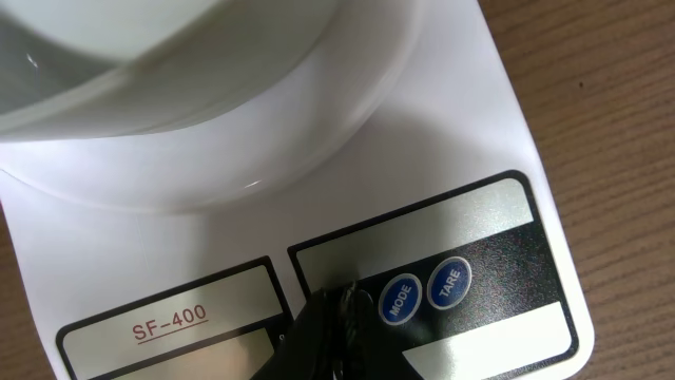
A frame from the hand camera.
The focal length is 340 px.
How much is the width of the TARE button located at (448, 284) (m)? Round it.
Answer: 0.01
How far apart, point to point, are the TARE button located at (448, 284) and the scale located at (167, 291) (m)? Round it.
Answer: 0.08
